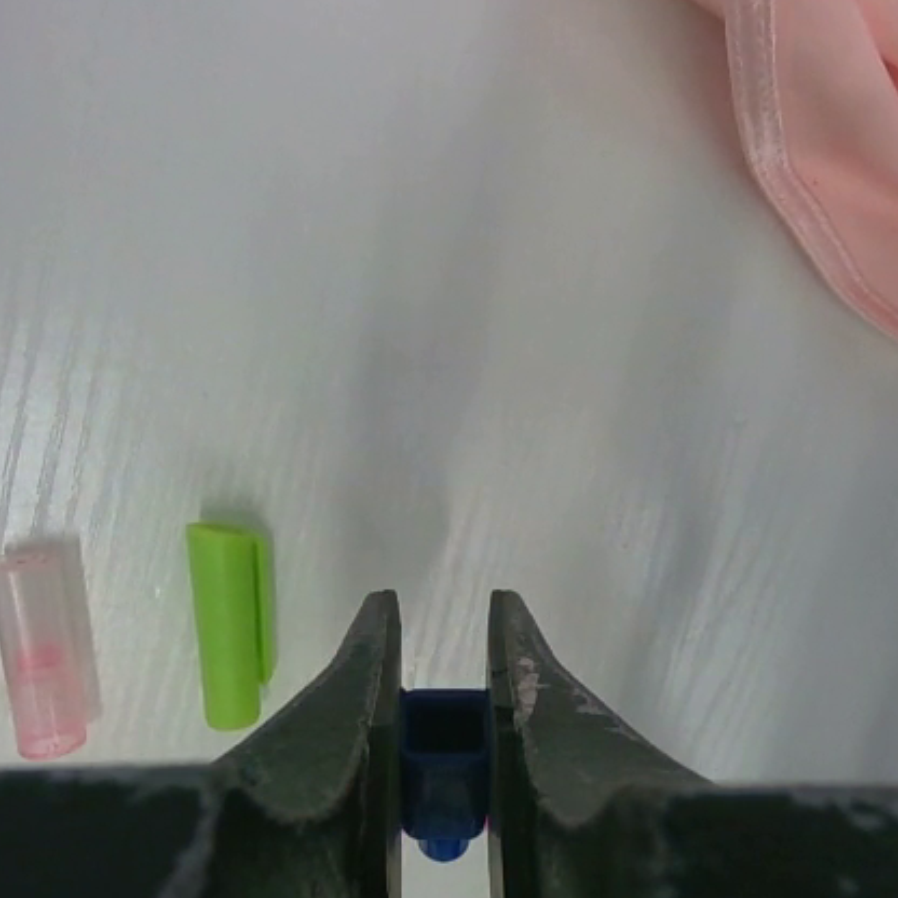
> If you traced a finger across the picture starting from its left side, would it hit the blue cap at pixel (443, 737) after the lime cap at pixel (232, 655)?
Yes.
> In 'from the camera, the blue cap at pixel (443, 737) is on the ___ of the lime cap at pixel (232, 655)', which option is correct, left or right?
Right.
